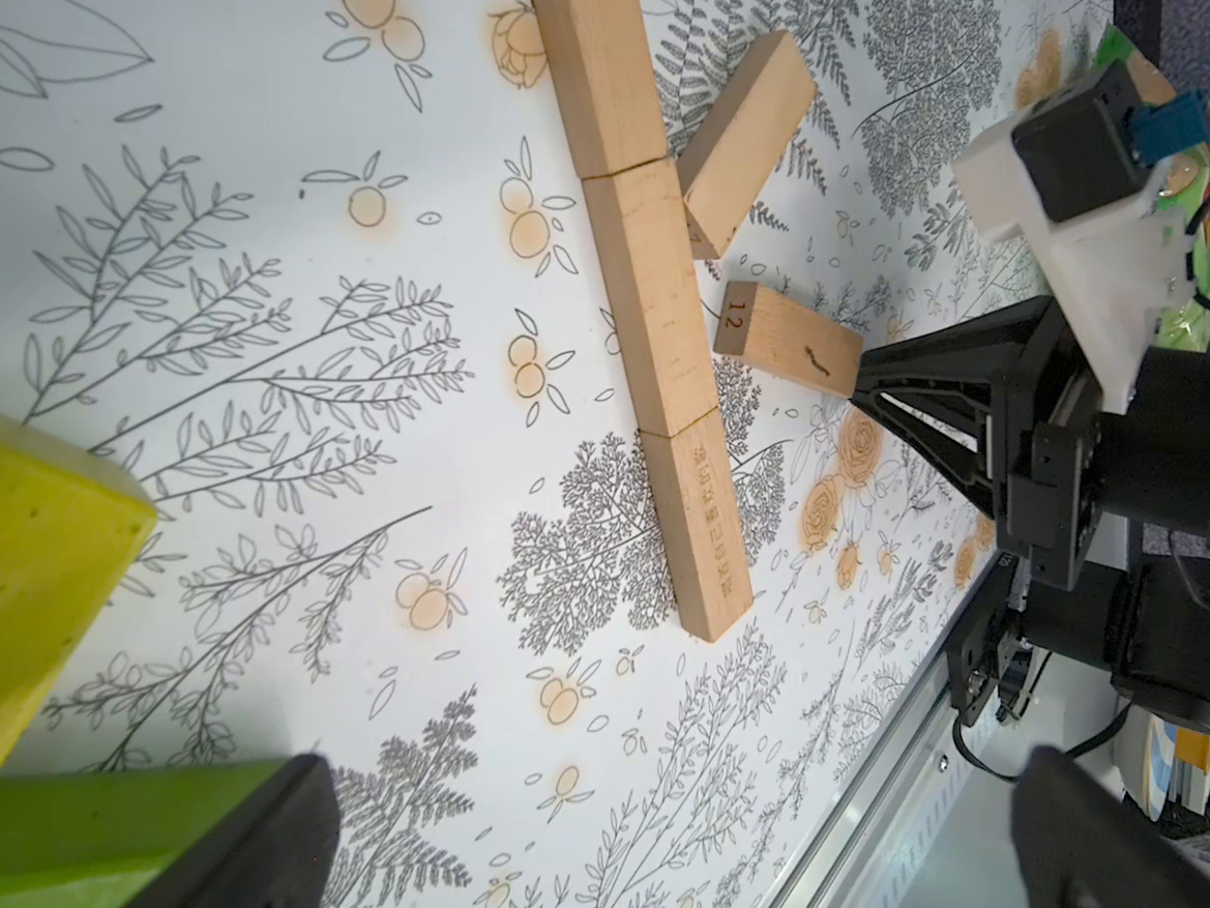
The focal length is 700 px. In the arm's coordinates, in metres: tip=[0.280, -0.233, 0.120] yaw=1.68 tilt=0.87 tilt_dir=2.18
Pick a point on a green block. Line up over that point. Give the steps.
Green block: pixel (64, 843)
Going straight down, the gripper lands at: (358, 589)
Gap right in the picture ≈ -0.056 m
Gap up in the picture ≈ -0.021 m
Picture right, in the arm's axes = (cos(yaw), sin(yaw)) = (cos(1.68), sin(1.68)) = (-0.109, 0.994)
Picture up, in the arm's axes = (-sin(yaw), cos(yaw)) = (-0.994, -0.109)
Move = gap right × picture right + gap up × picture up = -0.056 × (-0.109, 0.994) + (-0.021) × (-0.994, -0.109) = (0.027, -0.053) m
Target = tip + move = (0.280, -0.233) + (0.027, -0.053) = (0.307, -0.286) m
Distance to move = √(0.027² + (-0.053)²) = 0.059 m
Lined up before moving (within 0.02 m)? 0.059 ≥ 0.02, so no
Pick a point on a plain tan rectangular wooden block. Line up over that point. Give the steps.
Plain tan rectangular wooden block: pixel (754, 118)
Going straight down, the gripper lands at: (358, 589)
Gap right in the picture ≈ 0.123 m
Gap up in the picture ≈ 0.119 m
Picture right, in the arm's axes = (cos(yaw), sin(yaw)) = (cos(1.68), sin(1.68)) = (-0.109, 0.994)
Picture up, in the arm's axes = (-sin(yaw), cos(yaw)) = (-0.994, -0.109)
Move = gap right × picture right + gap up × picture up = 0.123 × (-0.109, 0.994) + 0.119 × (-0.994, -0.109) = (-0.132, 0.109) m
Target = tip + move = (0.280, -0.233) + (-0.132, 0.109) = (0.148, -0.124) m
Distance to move = √((-0.132)² + 0.109²) = 0.171 m
Lined up before moving (within 0.02 m)? 0.171 ≥ 0.02, so no
